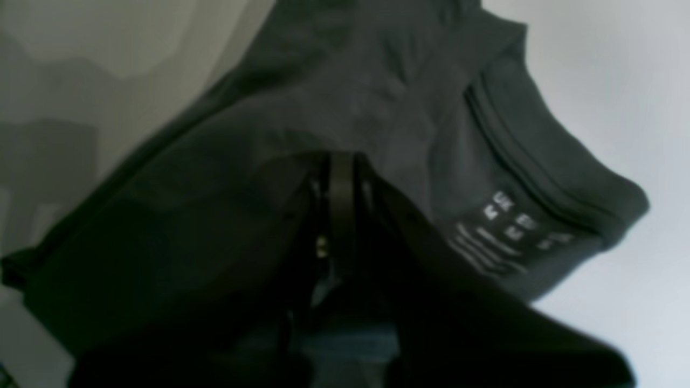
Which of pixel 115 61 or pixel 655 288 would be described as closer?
pixel 115 61

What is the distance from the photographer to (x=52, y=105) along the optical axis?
0.135 meters

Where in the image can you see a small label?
(504,232)

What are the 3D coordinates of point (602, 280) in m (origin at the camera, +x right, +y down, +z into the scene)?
(0.159, 0.053, 0.181)

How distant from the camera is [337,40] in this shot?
12.4 cm

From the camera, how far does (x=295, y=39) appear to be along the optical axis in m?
0.126

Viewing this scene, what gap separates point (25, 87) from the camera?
0.133 metres

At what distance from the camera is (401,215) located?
7.9 centimetres

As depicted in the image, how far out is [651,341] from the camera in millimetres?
193

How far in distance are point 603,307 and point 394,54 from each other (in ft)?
0.661

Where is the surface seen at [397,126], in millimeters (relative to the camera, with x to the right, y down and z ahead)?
(22, -29, 127)

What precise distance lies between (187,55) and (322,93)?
7.0cm

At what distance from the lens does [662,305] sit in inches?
7.48

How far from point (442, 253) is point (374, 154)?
0.220ft

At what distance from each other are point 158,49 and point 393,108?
0.113 meters

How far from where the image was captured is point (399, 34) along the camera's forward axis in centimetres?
12.6
